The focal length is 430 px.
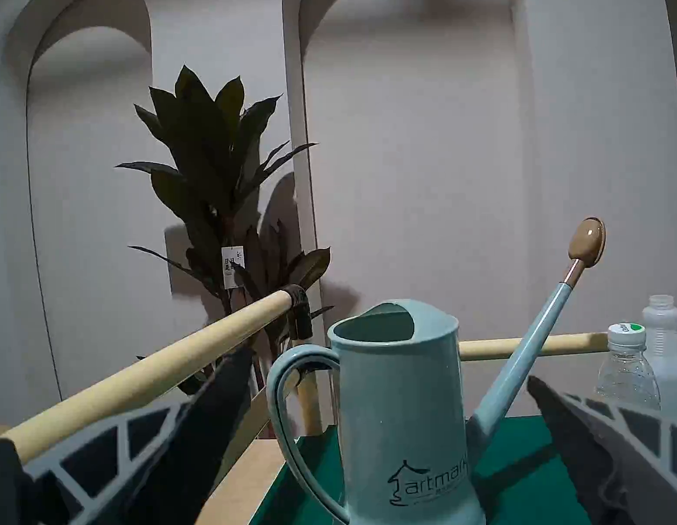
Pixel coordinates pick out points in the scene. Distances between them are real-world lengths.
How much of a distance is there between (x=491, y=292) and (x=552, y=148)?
552 mm

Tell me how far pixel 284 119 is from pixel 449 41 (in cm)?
67.1

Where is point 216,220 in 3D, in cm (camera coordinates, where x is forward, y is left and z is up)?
(133.3, 37.7, 12.8)

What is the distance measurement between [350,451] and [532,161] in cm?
129.1

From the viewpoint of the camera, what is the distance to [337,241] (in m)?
1.62

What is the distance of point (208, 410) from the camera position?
0.302ft

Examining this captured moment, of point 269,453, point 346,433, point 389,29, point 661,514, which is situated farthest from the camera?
point 389,29

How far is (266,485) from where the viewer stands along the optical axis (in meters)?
0.53

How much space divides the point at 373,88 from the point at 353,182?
0.35 meters

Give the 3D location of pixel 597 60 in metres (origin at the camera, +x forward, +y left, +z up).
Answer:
(1.207, -0.820, 0.664)

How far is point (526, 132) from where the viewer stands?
1.40 m

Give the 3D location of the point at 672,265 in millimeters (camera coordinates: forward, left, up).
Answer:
(1207, -1102, -6)

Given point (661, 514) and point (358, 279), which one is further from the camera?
point (358, 279)

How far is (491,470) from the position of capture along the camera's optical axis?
453mm

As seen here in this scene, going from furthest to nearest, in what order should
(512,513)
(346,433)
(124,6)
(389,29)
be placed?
(124,6)
(389,29)
(512,513)
(346,433)

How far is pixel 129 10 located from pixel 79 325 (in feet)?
4.42

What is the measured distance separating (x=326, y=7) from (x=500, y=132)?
0.81 m

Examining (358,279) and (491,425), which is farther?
(358,279)

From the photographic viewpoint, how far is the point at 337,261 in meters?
1.63

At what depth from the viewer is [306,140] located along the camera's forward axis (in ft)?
5.26

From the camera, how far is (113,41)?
1713 millimetres

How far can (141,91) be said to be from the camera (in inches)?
66.85
